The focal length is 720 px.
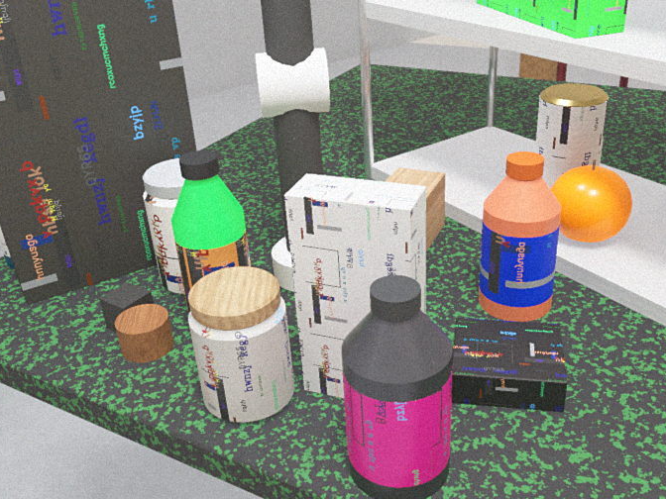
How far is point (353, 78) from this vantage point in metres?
1.312

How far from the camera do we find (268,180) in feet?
3.041

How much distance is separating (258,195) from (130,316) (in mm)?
310

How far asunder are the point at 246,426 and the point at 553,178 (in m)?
0.415

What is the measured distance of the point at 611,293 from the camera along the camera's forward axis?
644 mm

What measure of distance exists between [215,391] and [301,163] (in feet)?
0.714

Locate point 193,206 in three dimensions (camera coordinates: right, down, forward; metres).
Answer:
(-0.108, -0.034, 0.560)

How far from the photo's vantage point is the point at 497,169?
87.0 cm

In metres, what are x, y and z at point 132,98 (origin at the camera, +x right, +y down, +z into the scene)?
(-0.186, -0.140, 0.668)

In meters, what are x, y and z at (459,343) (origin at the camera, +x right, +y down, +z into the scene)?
(0.098, 0.072, 0.557)

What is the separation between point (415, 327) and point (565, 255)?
31.8cm

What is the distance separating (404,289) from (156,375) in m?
0.265

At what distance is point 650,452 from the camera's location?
48.5 cm

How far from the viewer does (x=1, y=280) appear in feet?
2.435

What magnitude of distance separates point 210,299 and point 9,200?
10.47 inches

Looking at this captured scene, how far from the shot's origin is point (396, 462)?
1.451 ft

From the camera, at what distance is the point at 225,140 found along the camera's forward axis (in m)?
1.069

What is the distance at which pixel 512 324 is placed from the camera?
574 millimetres
